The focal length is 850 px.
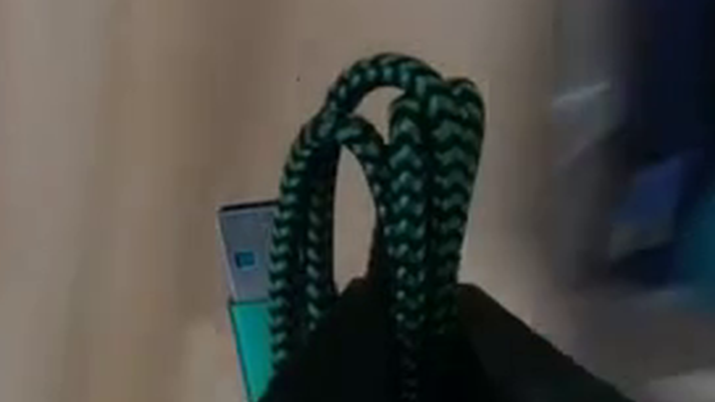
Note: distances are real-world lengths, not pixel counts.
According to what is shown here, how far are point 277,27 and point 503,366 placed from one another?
19.3 centimetres

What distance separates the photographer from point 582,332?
0.929 feet

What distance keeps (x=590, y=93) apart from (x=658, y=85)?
0.93 inches

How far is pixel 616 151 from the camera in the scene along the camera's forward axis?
268 mm

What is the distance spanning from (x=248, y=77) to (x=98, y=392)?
116 mm

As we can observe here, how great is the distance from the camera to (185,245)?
0.272 meters

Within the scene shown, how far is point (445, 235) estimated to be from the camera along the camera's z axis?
9.5 cm

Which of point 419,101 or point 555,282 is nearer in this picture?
point 419,101

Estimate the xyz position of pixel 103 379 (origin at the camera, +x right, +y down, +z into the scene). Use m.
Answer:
(-0.084, 0.059, 0.281)

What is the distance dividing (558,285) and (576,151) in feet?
0.146

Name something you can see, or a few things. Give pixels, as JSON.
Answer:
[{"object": "green cable", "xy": [403, 203]}]

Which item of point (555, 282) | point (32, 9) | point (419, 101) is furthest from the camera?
point (555, 282)

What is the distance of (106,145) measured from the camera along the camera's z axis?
10.38 inches

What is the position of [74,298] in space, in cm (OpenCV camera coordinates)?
(-9.1, 3.1, 27.4)

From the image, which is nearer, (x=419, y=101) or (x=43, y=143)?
(x=419, y=101)

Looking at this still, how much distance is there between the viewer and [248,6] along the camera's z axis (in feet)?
0.839

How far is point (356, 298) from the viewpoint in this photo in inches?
3.88

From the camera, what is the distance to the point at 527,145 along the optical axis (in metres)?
0.268
